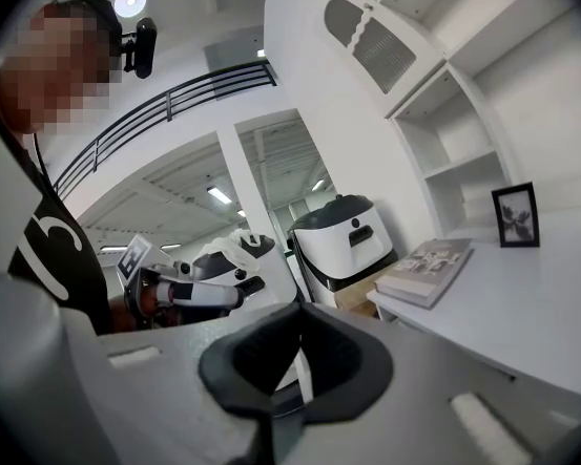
3D distance between pixel [285, 119] and pixel [277, 253]	1.93 m
greater camera distance (pixel [290, 287], pixel [190, 163])	pixel [190, 163]
pixel [412, 232] → pixel [252, 181] length	1.51 m
pixel [412, 232] depth value	0.86 m
closer: pixel [277, 253] or pixel [285, 119]	pixel [277, 253]
pixel [297, 174] distance from viewpoint	4.03 m
depth to pixel [252, 181]	1.61 m
